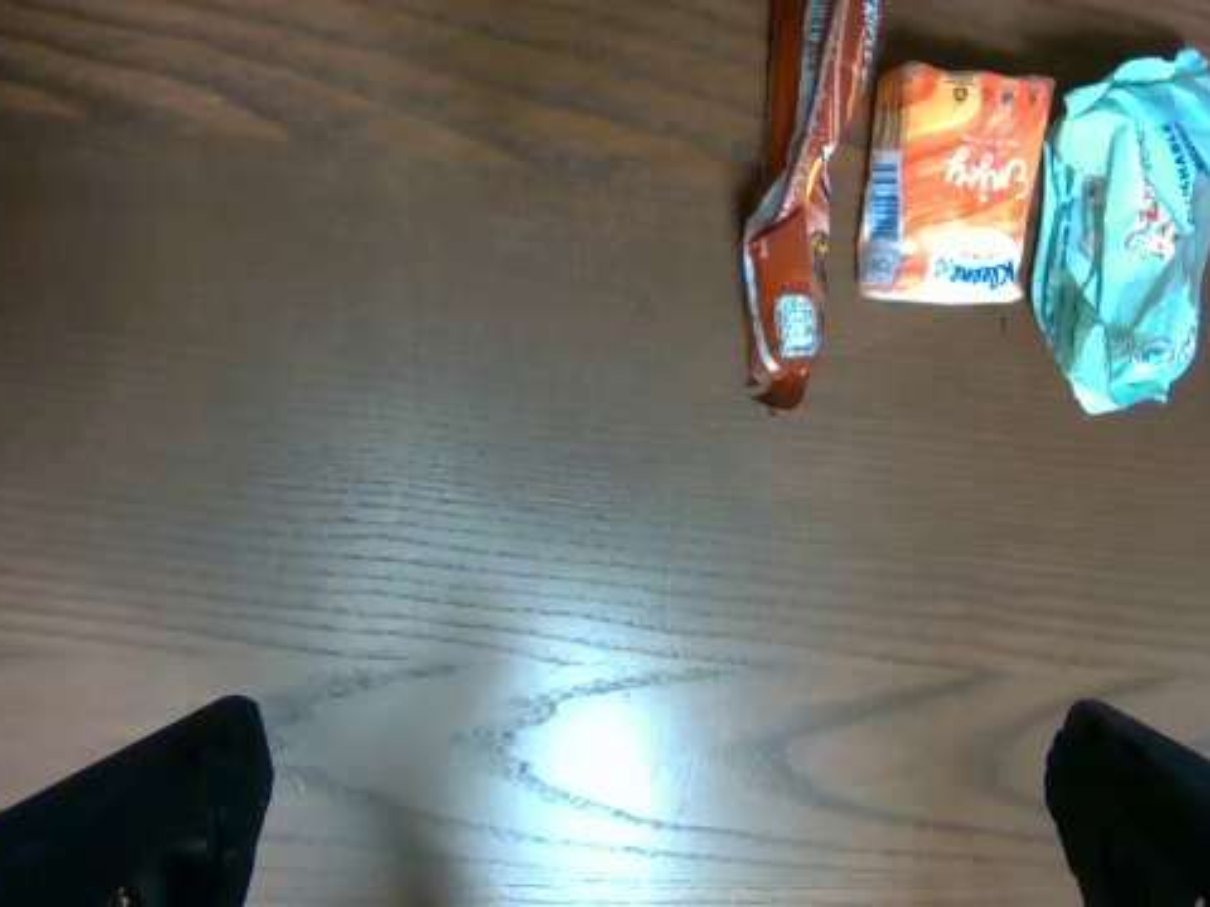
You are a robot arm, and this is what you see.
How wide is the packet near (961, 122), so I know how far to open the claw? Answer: roughly 0.052 metres
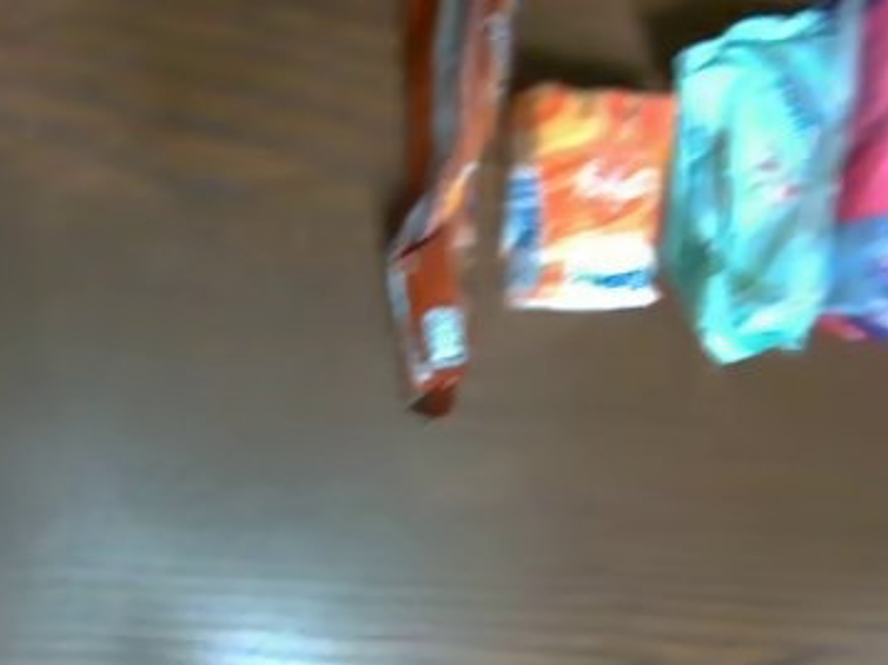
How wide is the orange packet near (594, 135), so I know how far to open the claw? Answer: roughly 0.051 metres
